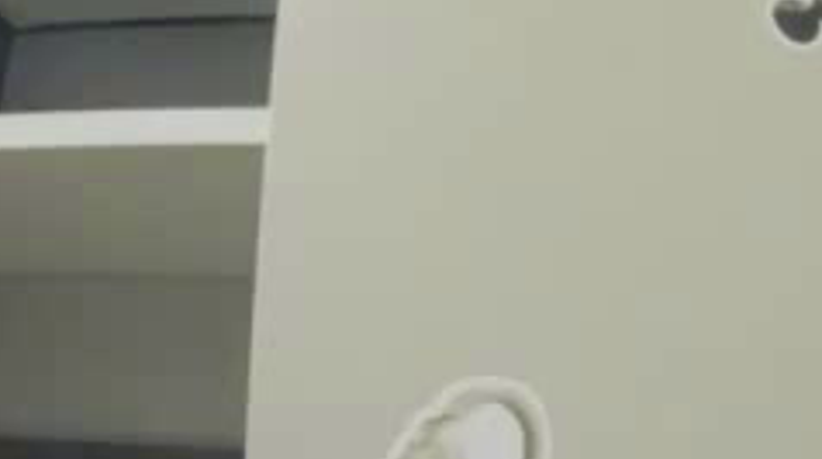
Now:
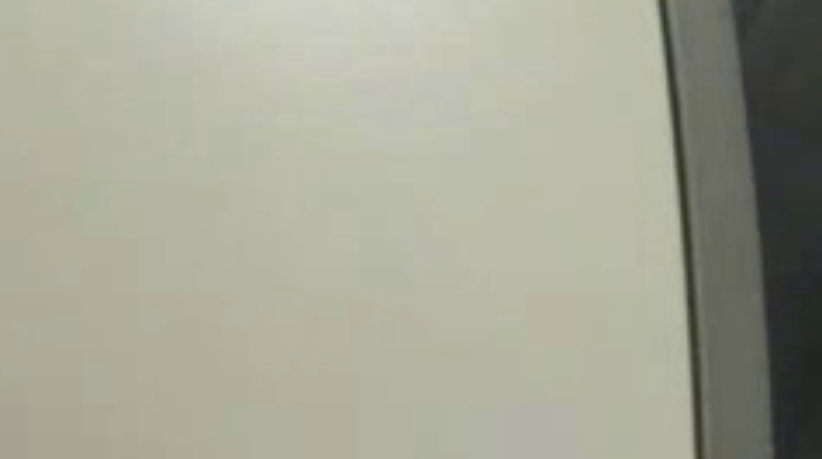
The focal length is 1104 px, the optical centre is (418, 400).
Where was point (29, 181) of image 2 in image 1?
[620, 352]
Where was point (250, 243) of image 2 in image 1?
[787, 416]
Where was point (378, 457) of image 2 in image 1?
out of view
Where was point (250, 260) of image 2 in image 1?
[787, 429]
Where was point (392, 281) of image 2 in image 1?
out of view
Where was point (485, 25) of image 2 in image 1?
out of view
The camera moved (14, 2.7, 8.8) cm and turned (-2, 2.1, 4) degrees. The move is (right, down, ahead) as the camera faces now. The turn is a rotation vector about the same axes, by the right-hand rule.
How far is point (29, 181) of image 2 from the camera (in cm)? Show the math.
Same point in image 1: (620, 352)
Lens distortion: too large to triangulate
Depth ≈ 24.7 cm
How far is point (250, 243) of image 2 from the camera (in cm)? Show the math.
Same point in image 1: (787, 416)
Lens distortion: too large to triangulate
Depth ≈ 24.6 cm
